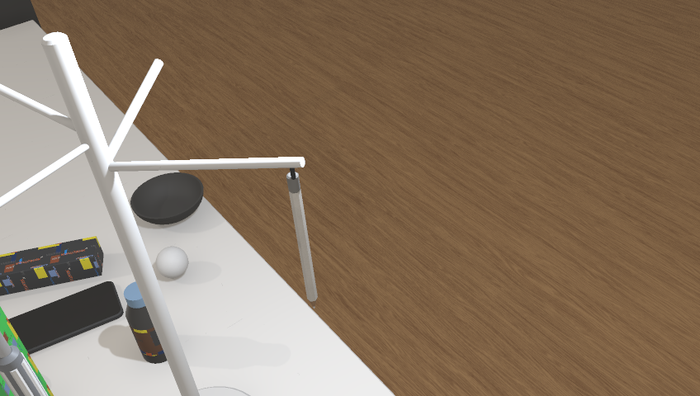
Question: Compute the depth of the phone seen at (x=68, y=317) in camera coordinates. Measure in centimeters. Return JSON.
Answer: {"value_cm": 88.2}

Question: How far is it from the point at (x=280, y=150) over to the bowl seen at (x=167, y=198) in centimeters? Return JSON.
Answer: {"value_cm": 131.4}

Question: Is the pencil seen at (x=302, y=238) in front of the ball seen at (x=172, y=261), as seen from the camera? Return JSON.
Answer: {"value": true}

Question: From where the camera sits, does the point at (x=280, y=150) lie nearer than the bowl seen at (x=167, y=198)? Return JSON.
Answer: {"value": false}

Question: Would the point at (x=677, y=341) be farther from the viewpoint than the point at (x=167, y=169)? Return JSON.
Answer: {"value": true}

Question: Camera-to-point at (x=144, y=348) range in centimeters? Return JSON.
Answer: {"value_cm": 80.9}

